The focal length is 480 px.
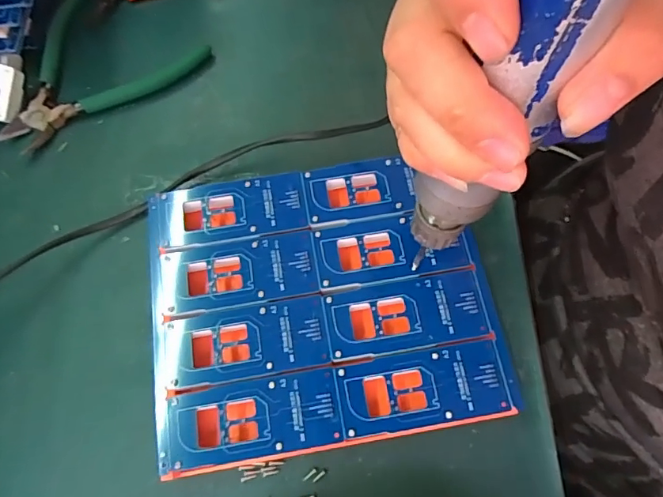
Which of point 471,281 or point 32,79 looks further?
point 32,79

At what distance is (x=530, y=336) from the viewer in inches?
11.03

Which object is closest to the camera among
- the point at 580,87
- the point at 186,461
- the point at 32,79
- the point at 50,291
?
the point at 580,87

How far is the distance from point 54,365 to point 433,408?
0.22m

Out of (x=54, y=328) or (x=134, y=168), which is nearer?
(x=54, y=328)

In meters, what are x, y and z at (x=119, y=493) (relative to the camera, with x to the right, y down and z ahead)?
(-0.114, 0.132, 0.258)

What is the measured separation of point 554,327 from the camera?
0.985ft

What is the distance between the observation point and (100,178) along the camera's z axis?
0.33 m

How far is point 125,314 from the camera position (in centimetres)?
29.2

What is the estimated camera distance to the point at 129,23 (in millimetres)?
378

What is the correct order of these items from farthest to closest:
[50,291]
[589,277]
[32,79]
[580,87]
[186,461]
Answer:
[32,79], [50,291], [589,277], [186,461], [580,87]

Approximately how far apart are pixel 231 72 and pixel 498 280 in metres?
0.24

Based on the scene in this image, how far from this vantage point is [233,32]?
37.0 centimetres

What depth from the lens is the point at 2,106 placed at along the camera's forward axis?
0.33m

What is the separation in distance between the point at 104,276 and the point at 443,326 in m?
0.21

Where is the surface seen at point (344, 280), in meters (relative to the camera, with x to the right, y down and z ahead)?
(0.008, 0.019, 0.275)

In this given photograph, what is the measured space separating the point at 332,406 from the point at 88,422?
141mm

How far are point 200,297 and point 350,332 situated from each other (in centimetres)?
8.7

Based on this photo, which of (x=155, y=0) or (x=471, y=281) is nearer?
(x=471, y=281)

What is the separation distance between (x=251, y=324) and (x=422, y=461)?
0.392ft

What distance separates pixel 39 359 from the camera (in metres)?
0.28

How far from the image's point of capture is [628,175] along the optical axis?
18.8 centimetres

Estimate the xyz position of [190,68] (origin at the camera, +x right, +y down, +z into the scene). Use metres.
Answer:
(-0.104, -0.133, 0.355)
